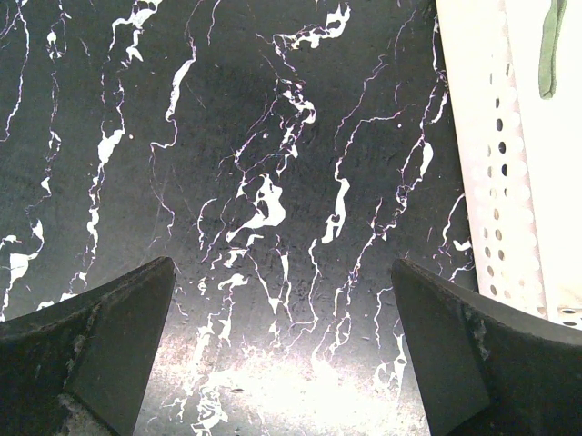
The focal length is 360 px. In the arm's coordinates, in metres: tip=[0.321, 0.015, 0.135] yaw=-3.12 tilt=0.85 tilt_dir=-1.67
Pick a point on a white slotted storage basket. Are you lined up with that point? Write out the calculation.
White slotted storage basket: pixel (520, 143)
Going straight down, the gripper lands at: (262, 240)
Offset right in the picture ≈ 0.144 m
Offset up in the picture ≈ 0.063 m
Picture right, in the arm's axes = (cos(yaw), sin(yaw)) = (cos(-3.12), sin(-3.12)) = (-1.000, -0.022)
Picture up, in the arm's axes = (-sin(yaw), cos(yaw)) = (0.022, -1.000)
Move = offset right * picture right + offset up * picture up = 0.144 * (-1.000, -0.022) + 0.063 * (0.022, -1.000) = (-0.143, -0.066) m
New position = tip + move = (0.321, 0.015) + (-0.143, -0.066) = (0.178, -0.051) m
Distance to move = sqrt((-0.143)^2 + (-0.066)^2) = 0.157 m
Lined up (within 0.02 m)? 0.157 >= 0.02, so no
